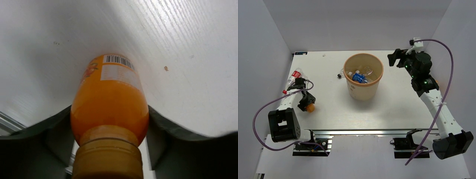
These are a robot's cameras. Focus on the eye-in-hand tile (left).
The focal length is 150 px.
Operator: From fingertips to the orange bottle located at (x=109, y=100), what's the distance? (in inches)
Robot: 2.3
